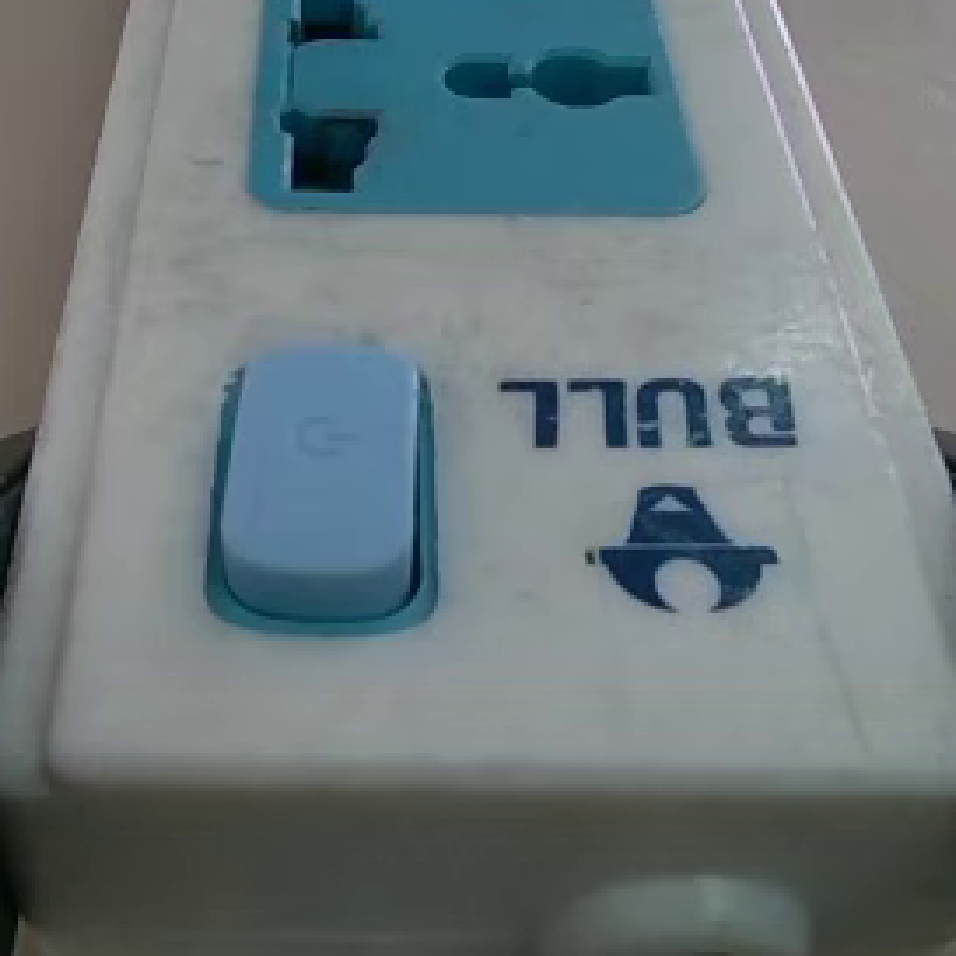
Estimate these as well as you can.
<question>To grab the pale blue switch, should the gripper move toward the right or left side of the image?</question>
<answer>left</answer>
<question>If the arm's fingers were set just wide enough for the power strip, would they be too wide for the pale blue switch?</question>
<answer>yes</answer>
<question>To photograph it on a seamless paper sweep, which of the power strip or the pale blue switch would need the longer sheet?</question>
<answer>the power strip</answer>
